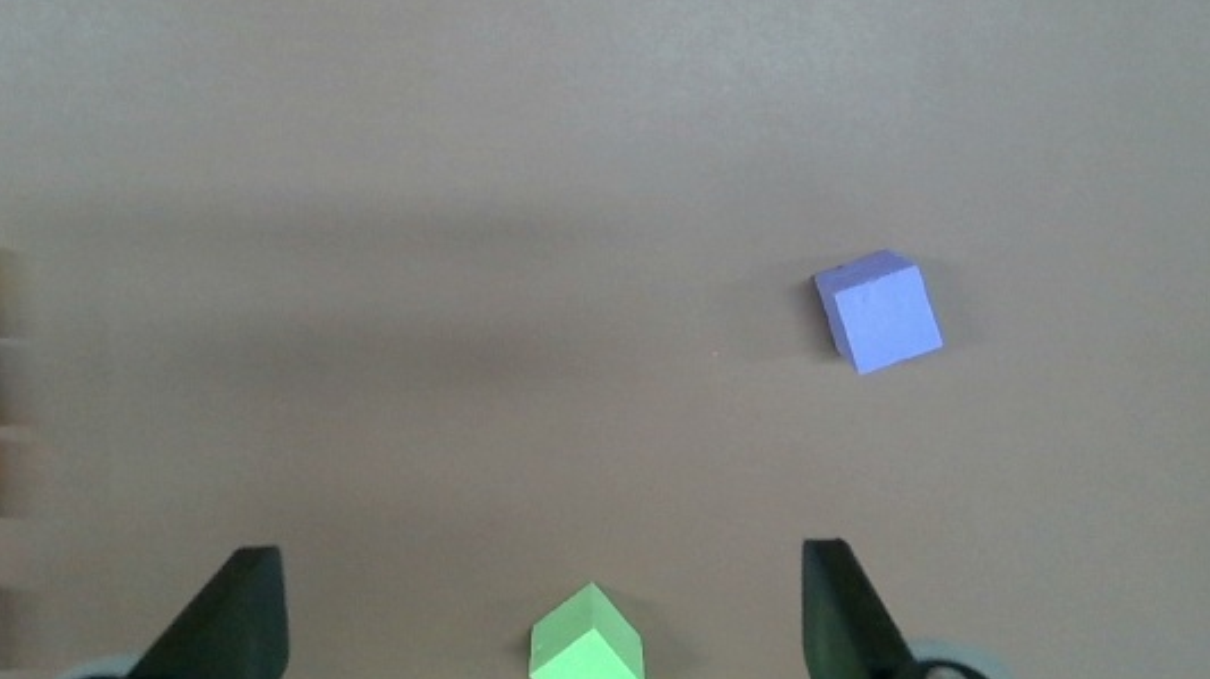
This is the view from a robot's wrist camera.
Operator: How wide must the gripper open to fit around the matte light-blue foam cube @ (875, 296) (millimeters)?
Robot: 63 millimeters wide.
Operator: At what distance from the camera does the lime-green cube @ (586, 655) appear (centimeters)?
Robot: The camera is 61.6 centimeters from the lime-green cube @ (586, 655).
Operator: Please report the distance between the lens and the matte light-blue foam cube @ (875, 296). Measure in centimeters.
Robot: It's about 57.4 centimeters away.
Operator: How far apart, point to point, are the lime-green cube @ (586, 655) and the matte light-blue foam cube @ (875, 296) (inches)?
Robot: About 12.6 inches.
